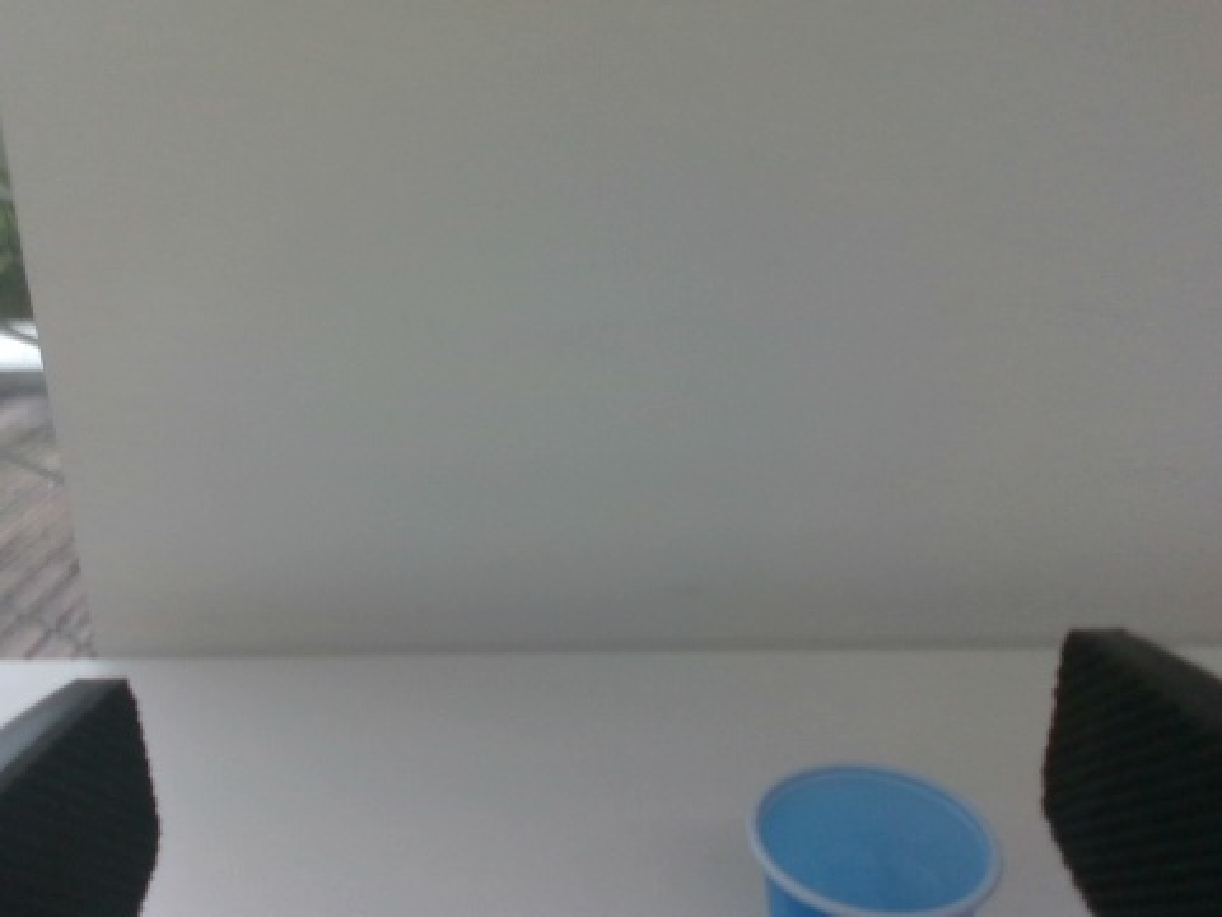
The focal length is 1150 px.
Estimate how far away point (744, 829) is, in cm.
46.7
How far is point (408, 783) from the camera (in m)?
0.503
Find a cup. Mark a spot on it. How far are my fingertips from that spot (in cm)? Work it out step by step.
Where the fingertips would meet: at (598, 741), depth ≈ 11.9 cm
Cup: at (874, 844), depth ≈ 38.3 cm
Ahead = object depth - fingertip depth = 38.3 - 11.9 = 26.4 cm
Right of the fingertips ≈ 9.9 cm
Down from the fingertips ≈ 9.7 cm
Distance = √(ahead² + right² + down²) = √(26.4² + 9.9² + 9.7²) = 29.8 cm
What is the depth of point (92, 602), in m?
0.651
